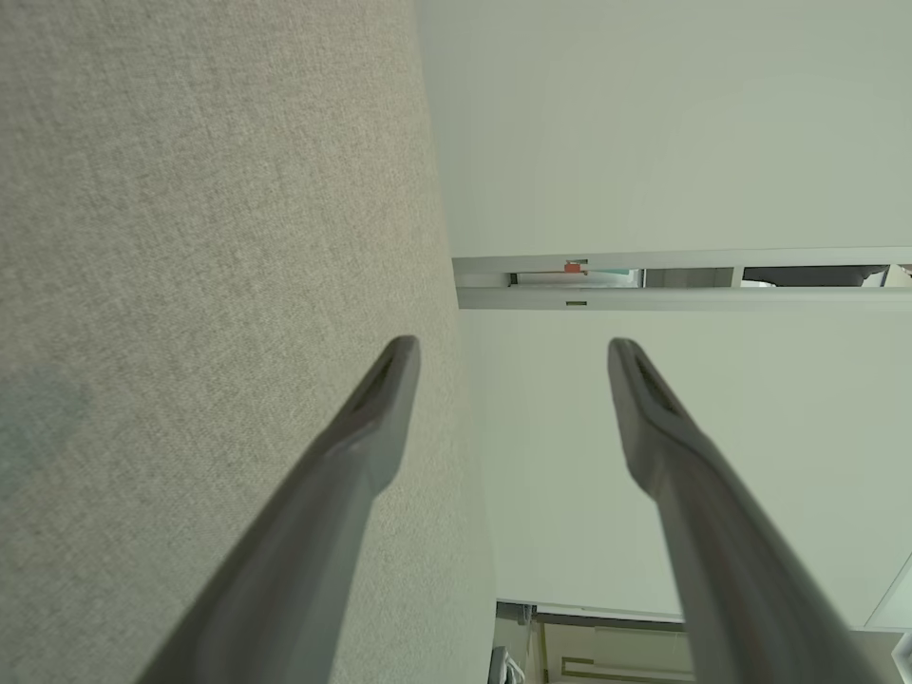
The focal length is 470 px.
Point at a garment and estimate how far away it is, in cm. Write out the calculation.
Pixel: (788, 276)
Endpoints: (743, 275), (869, 275)
Apparent size = 869 - 743 = 126 px
Real size ≈ 19.2 cm
Distance from the camera = focal length * real size / apparent size = 470 * 19.2 / 126 = 71.6 cm
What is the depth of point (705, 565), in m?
0.063
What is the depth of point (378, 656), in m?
0.278
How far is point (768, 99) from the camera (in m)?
0.600
